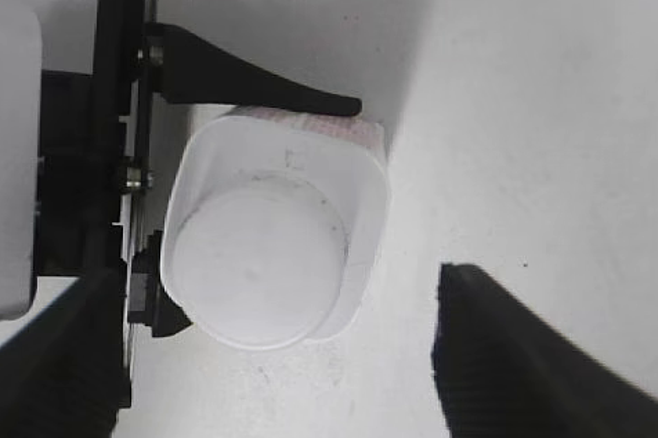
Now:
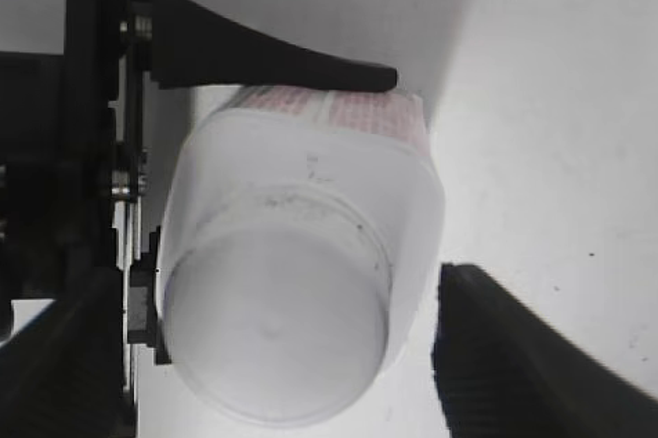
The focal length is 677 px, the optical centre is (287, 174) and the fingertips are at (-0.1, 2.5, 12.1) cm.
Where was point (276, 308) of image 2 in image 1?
[258, 254]
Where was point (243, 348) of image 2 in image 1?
[232, 285]
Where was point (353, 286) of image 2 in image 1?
[315, 242]
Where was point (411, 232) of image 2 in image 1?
[363, 211]
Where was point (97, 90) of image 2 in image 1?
[117, 104]
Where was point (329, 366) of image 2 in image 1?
[297, 301]
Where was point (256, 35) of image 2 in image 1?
[249, 66]
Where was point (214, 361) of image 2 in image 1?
[209, 295]
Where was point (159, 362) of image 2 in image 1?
[155, 336]
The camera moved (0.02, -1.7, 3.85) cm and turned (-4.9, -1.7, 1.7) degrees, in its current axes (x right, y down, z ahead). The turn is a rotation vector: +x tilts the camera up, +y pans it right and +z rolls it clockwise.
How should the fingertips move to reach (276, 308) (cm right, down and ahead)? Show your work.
In image 1: (258, 254)
Lens distortion: small
Corrected for the turn = (258, 254) rotated by (4.9, 1.7, -1.7) degrees = (280, 196)
Shift in y = 196 - 308 = -112 px
Pixels from centre = 196 - 174 = 22 px
Depth = (focal length · move down - pixels from centre · move ahead) / shift = (677 · (-1.7) - 22 · 3.85) / (-112) = (-1150.9 - 84.7) / (-112) = -1235.6 / (-112) = 11.0 cm
Right of the camera = (x - centre x) · depth / focal length = (276 - 287) · 11.0 / 677 = -0.2 cm
Down from the camera = (y - centre y) · depth / focal length = (308 - 174) · 11.0 / 677 = 2.2 cm
From the fingertips = (right, down, depth) - fingertips = (-0.2, 2.2, 11.0) - (-0.1, 2.5, 12.1) = (-0.1, -0.3, -1.1) cm
Would the fingertips close on that exact spot? yes
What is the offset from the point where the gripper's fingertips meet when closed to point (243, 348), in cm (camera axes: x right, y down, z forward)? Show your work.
In image 1: (232, 285)
Lens distortion: small
Corrected for the turn = (232, 285) rotated by (4.9, 1.7, -1.7) degrees = (255, 227)
Shift in y = 227 - 348 = -121 px
Pixels from centre = 227 - 174 = 53 px
Depth = (focal length · move down - pixels from centre · move ahead) / shift = (677 · (-1.7) - 53 · 3.85) / (-121) = (-1150.9 - 204.05) / (-121) = -1354.95 / (-121) = 11.2 cm
Right of the camera = (x - centre x) · depth / focal length = (243 - 287) · 11.2 / 677 = -0.7 cm
Down from the camera = (y - centre y) · depth / focal length = (348 - 174) · 11.2 / 677 = 2.9 cm
From the fingertips = (right, down, depth) - fingertips = (-0.7, 2.9, 11.2) - (-0.1, 2.5, 12.1) = (-0.6, 0.4, -0.9) cm
Would the fingertips close on that exact spot? yes
